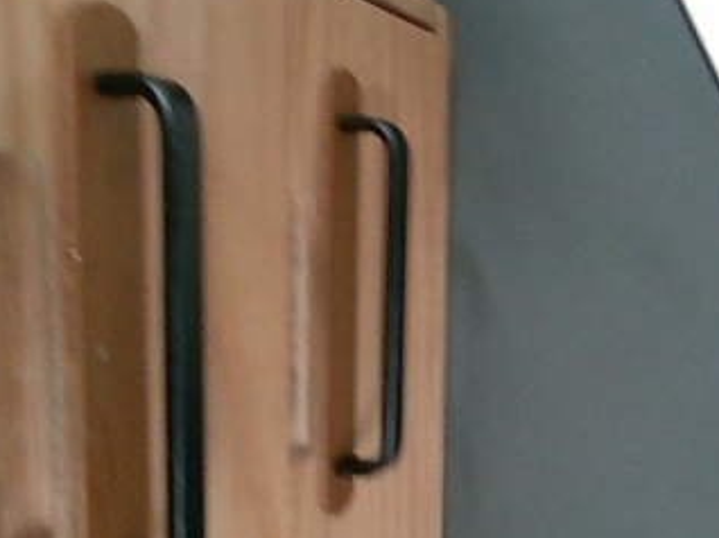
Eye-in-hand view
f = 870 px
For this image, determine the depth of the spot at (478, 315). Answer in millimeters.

It's 524 millimeters away.

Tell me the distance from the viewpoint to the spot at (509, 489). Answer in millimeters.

I'd say 519 millimeters.

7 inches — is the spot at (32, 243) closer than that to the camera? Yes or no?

no

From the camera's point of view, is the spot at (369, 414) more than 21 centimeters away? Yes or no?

yes

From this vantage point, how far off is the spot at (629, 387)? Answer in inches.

18.9 inches, roughly.

